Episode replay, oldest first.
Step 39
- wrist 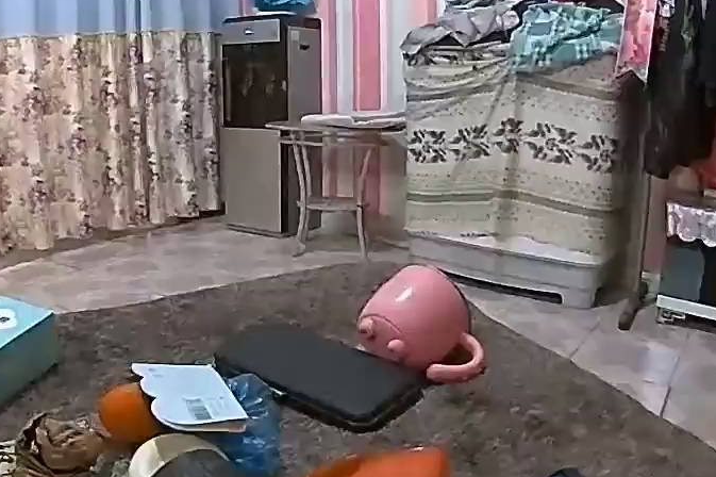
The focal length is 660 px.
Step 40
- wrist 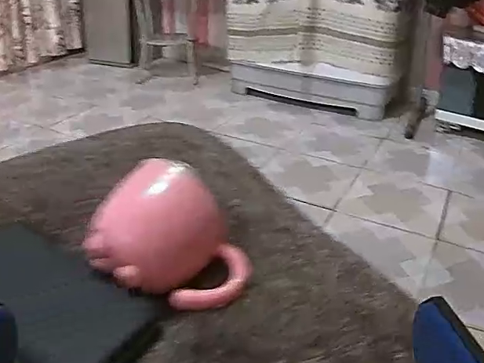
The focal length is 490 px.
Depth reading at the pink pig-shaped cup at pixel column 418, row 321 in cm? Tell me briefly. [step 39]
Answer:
49.3 cm from the camera.
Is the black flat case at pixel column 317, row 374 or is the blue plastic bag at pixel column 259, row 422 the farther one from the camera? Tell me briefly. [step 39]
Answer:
The more distant is the black flat case.
